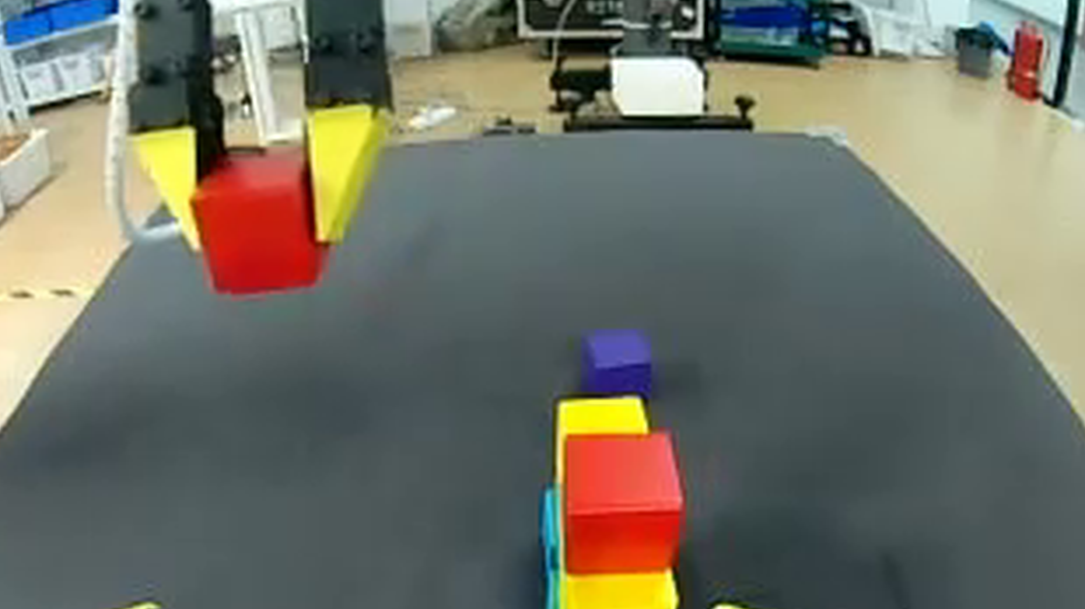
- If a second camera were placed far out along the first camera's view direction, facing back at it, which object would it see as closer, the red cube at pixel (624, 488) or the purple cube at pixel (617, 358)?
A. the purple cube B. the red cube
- A
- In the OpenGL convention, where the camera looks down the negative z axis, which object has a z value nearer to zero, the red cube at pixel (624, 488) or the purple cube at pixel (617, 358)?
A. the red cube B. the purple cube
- A
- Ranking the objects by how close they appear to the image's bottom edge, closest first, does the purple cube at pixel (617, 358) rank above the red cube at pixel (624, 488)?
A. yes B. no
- B
